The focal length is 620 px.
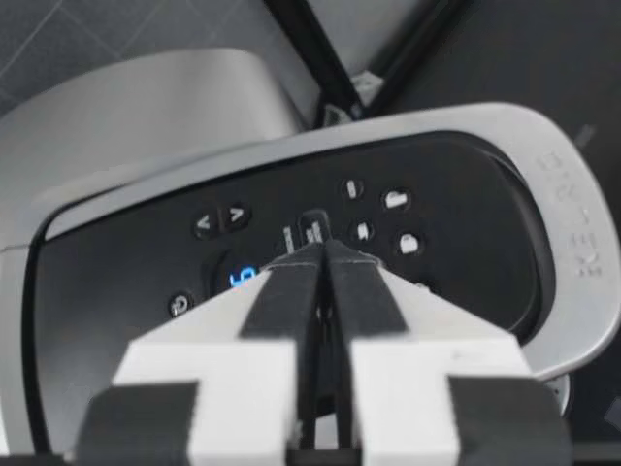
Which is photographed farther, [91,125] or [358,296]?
[91,125]

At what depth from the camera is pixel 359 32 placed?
49.6cm

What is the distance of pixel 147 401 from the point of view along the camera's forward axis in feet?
0.19

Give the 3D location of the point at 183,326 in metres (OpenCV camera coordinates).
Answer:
(-0.018, 0.012, 0.075)

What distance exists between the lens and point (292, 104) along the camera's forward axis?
27.6cm

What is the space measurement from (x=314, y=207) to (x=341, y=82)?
1.009ft

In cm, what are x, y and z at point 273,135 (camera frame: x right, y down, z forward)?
(-2.2, -3.7, 24.5)

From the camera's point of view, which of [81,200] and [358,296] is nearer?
[358,296]

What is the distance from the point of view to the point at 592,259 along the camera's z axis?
0.19 meters

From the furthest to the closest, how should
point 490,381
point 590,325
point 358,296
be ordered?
1. point 590,325
2. point 358,296
3. point 490,381

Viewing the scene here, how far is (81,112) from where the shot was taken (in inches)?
10.19

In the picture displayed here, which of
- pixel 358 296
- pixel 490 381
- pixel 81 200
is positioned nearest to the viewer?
pixel 490 381

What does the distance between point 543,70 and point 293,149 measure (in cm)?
36.3

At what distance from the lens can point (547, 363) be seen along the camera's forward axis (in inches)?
7.36

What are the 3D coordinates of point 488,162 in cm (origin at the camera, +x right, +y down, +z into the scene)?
(5.2, -2.2, 20.5)

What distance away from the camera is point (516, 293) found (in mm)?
191

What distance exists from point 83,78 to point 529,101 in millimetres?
368

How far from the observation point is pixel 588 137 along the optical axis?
488 mm

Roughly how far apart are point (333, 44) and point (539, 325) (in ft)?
1.10

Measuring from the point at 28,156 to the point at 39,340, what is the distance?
0.08m

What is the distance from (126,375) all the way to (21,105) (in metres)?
0.25

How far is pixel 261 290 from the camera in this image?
0.09 metres

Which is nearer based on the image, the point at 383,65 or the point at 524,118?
the point at 524,118
